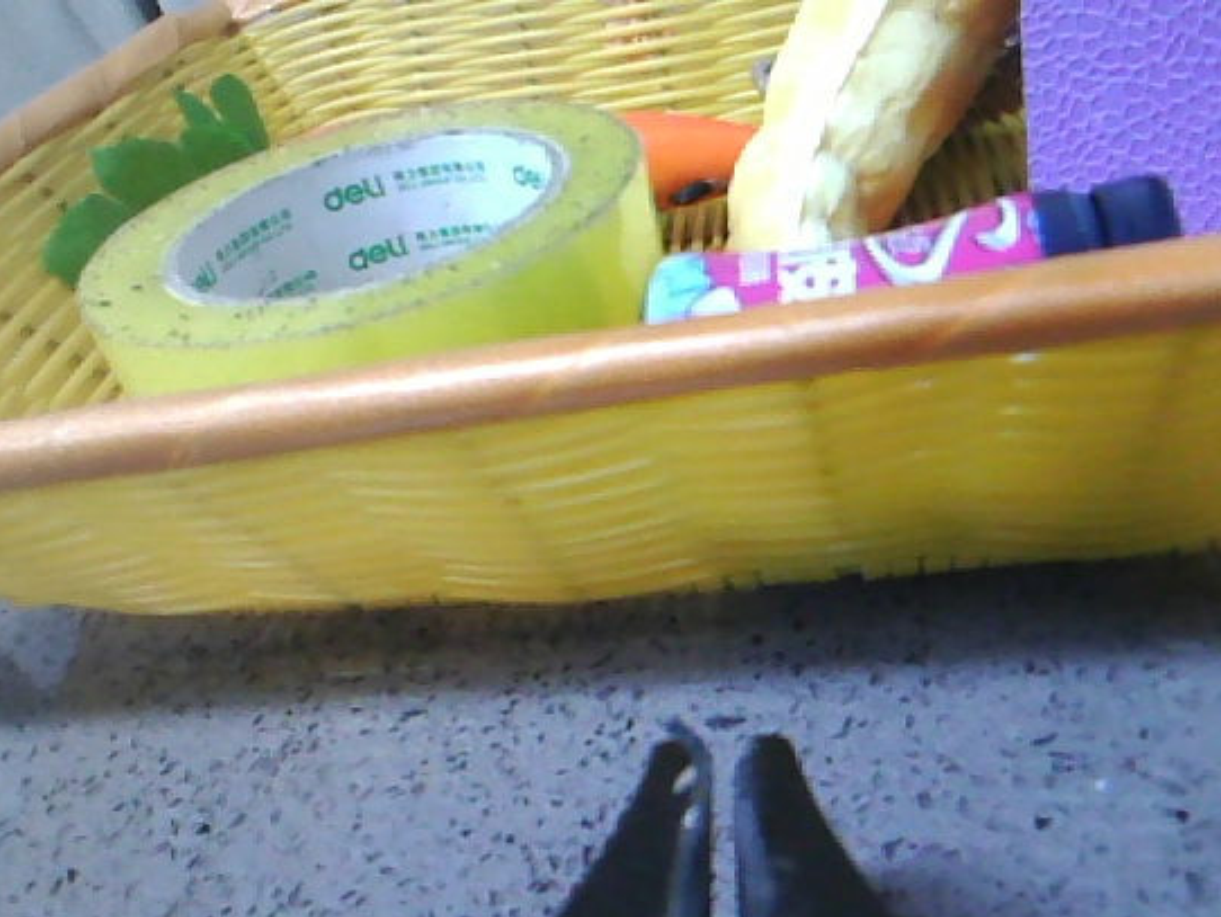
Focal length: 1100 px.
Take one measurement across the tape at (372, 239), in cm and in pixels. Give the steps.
Physical span ~ 11.2 cm
Edges: (76, 286), (651, 197)
Span in pixels = sqrt((651 - 76)**2 + (286 - 197)**2) = 582 px
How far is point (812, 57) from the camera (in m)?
0.258
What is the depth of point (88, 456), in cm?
14.2
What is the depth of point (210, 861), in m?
0.172
